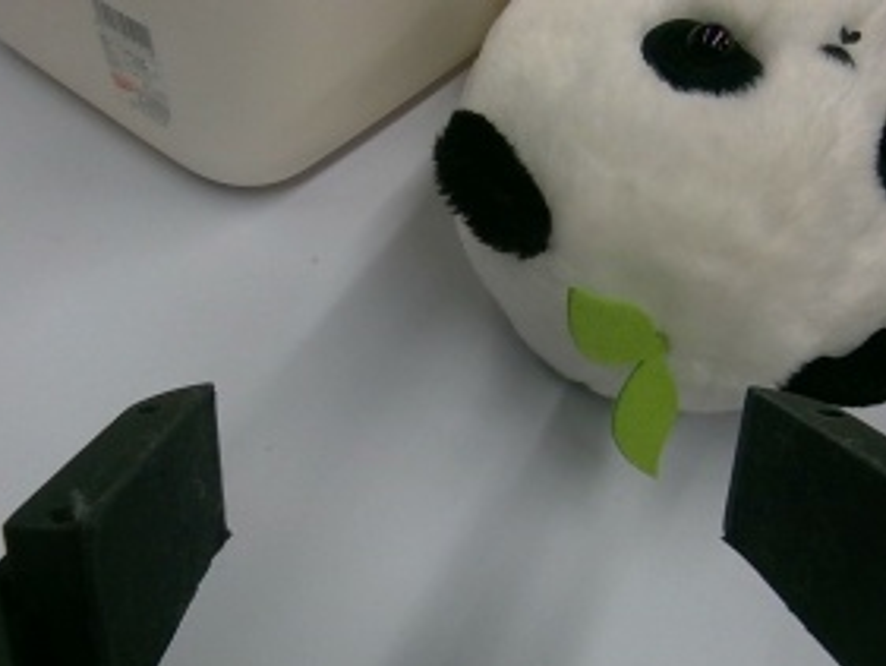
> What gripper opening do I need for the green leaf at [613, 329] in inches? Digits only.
0.6
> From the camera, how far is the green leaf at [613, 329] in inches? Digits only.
6.4
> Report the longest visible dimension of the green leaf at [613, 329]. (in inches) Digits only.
0.9
